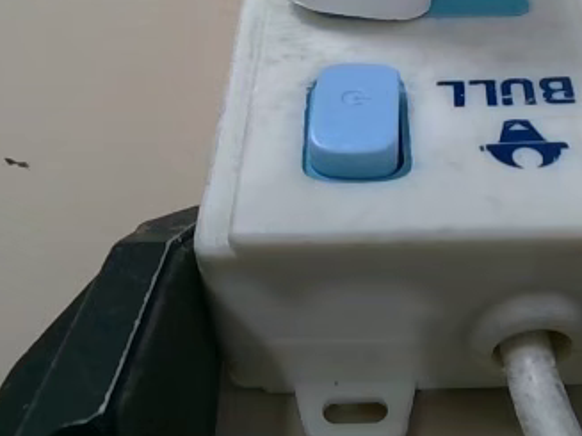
In this image, the depth of the point at (406,269) is roughly 0.08 m.
The distance from the camera to the point at (34,171) minus the distance to the blue switch at (353,120) comes out to 0.06 m.
Judging by eye, the point at (497,251) is 0.07 m from the camera.
The distance from the camera to the point at (566,271) comes out to 0.08 m.
